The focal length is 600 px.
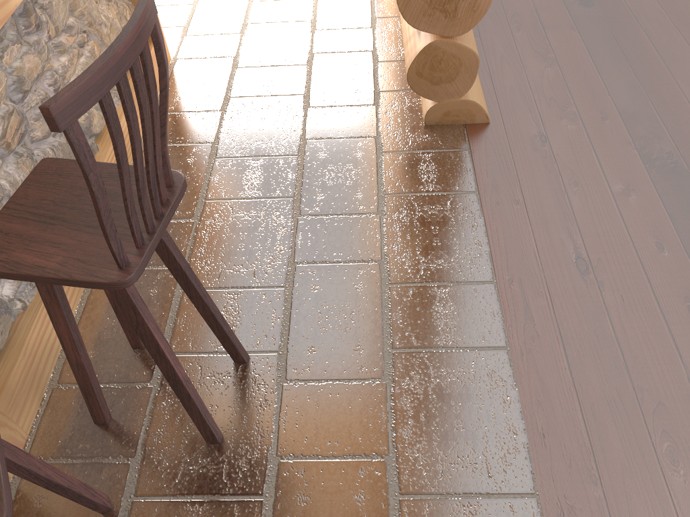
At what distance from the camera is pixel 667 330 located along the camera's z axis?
2.14 m

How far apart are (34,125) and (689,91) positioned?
121 inches

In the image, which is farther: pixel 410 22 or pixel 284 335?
pixel 410 22

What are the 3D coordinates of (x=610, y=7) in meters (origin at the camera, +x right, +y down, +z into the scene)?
(1.64, -1.56, 3.70)

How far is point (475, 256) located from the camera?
7.94ft

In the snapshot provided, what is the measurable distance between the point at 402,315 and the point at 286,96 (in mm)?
1574

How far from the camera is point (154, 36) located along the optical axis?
1.22 metres

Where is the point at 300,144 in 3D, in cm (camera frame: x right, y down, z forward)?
(-22, -57, 296)

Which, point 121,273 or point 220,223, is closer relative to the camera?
point 121,273

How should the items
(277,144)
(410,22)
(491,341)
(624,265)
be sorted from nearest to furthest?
(491,341) → (624,265) → (410,22) → (277,144)

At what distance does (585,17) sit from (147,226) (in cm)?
327

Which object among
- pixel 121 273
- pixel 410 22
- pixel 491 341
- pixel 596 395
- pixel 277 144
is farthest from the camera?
pixel 277 144

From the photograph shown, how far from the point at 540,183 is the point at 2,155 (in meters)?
2.14

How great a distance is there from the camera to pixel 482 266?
2.38 m

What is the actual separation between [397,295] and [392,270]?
127 mm

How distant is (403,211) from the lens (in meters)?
2.61

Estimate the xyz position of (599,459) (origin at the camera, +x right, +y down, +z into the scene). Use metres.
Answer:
(0.79, 0.62, 1.85)

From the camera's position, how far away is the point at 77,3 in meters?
2.52

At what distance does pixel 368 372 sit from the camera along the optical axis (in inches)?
82.3

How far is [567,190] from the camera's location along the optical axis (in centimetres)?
264

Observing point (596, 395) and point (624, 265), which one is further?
point (624, 265)

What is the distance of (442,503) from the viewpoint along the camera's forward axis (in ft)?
5.86

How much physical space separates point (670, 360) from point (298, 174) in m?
1.71
